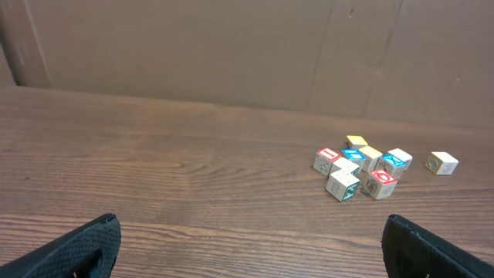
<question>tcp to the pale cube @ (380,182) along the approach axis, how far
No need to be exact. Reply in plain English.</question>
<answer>Looks like 23cm.</answer>
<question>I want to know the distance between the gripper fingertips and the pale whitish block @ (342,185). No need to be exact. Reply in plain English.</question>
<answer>The fingertips are 29cm from the pale whitish block @ (342,185).</answer>
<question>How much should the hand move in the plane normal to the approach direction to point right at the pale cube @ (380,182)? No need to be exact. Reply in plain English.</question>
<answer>To line the gripper up with the pale cube @ (380,182) in its own frame, it should move 19cm right and 14cm down.</answer>
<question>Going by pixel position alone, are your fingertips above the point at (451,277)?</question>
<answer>Yes.</answer>
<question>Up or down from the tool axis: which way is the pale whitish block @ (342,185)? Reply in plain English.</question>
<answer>In the gripper frame, the vertical direction toward the pale whitish block @ (342,185) is down.</answer>
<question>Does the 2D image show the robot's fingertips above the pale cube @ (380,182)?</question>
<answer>No.</answer>
